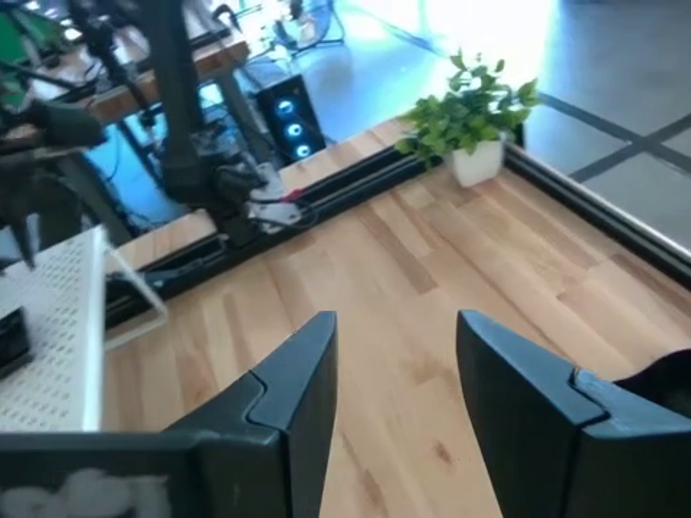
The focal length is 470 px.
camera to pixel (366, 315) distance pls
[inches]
20.6in
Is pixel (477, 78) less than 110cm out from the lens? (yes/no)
Yes
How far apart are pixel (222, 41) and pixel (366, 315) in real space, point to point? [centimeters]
130.4cm
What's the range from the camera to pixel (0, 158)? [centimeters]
33.6cm
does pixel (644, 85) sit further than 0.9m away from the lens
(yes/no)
Yes
